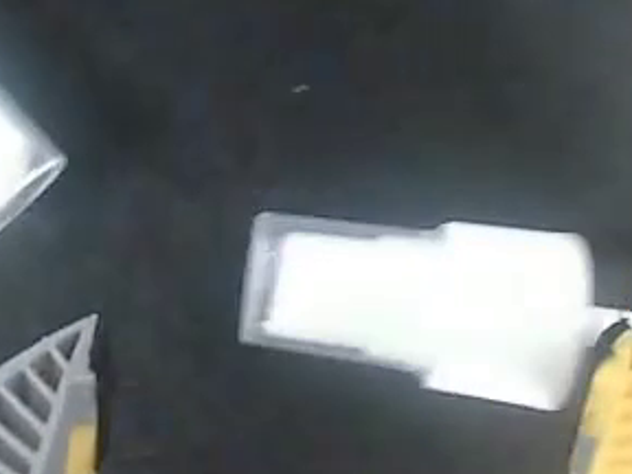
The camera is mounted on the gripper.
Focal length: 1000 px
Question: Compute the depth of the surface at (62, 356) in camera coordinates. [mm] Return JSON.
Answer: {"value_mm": 116}

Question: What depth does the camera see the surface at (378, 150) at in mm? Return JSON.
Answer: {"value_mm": 144}

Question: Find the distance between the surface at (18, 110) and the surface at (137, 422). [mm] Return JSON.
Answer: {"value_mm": 49}

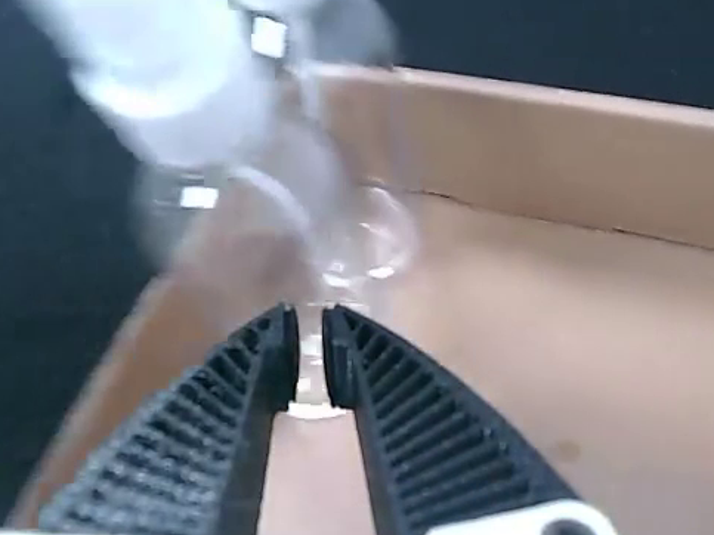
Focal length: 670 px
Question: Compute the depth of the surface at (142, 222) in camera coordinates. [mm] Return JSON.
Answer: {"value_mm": 249}

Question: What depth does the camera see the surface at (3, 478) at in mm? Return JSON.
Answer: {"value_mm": 207}

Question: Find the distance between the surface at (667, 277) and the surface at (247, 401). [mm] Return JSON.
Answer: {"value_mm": 150}

